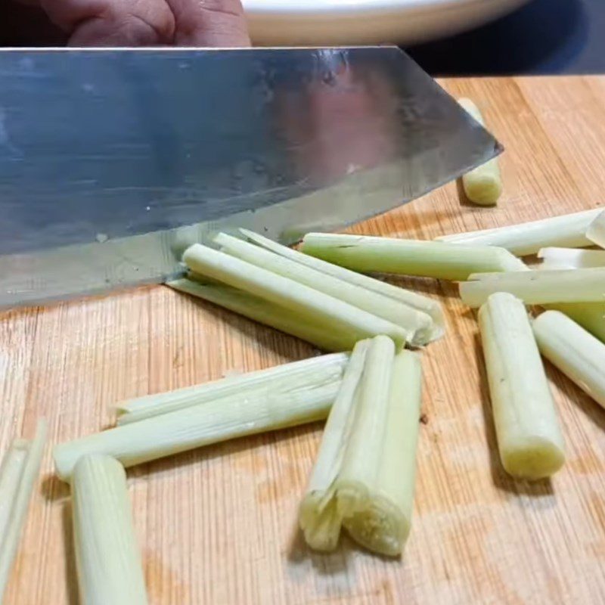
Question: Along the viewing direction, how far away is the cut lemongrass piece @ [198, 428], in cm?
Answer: approximately 23.5 cm

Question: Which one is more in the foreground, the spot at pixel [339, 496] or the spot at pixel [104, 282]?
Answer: the spot at pixel [339, 496]

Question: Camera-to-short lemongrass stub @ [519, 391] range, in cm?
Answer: approximately 23.7 cm

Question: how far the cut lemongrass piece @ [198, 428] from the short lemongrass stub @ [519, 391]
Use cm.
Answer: approximately 5.6 cm

